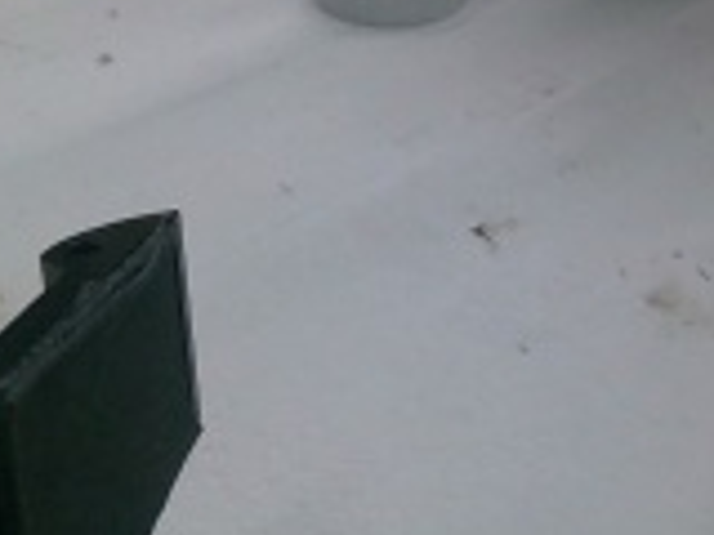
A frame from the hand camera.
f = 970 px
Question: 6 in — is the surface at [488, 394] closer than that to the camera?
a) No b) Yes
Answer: a)

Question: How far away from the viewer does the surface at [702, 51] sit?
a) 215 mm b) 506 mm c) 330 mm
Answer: c)

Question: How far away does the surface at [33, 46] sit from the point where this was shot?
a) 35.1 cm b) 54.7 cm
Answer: a)

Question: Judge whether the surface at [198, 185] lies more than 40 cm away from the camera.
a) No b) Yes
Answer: a)

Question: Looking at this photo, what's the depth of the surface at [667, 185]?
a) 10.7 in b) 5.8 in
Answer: a)

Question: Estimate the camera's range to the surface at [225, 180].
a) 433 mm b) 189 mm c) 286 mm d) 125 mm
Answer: c)

